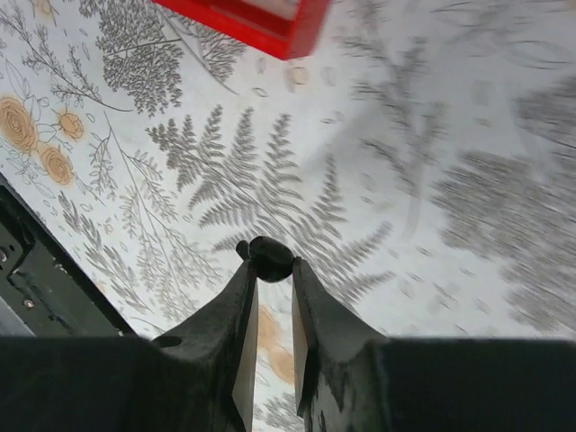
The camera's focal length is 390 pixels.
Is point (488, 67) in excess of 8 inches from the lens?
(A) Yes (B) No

(B)

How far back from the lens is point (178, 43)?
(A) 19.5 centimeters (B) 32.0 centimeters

(A)

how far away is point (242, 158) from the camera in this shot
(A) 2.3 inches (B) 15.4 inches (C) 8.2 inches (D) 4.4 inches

(C)

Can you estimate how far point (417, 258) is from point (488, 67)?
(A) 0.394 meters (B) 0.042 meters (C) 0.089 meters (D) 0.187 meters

(C)

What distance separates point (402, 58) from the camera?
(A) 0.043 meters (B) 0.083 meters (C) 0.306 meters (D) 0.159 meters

(D)

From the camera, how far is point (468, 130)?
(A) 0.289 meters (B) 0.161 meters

(B)

